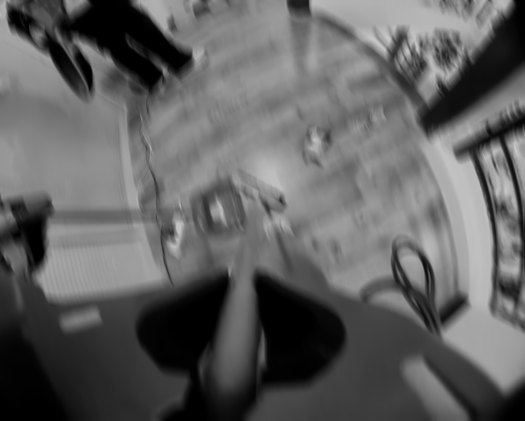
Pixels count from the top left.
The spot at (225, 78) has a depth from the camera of 81 cm.
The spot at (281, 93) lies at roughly 74 cm from the camera.
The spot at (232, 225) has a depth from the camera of 77 cm.
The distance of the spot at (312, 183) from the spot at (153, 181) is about 102 cm.
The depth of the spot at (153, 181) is 88 cm.
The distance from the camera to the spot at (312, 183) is 71 cm.
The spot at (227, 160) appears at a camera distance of 79 cm.
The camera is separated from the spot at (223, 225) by 78 cm.
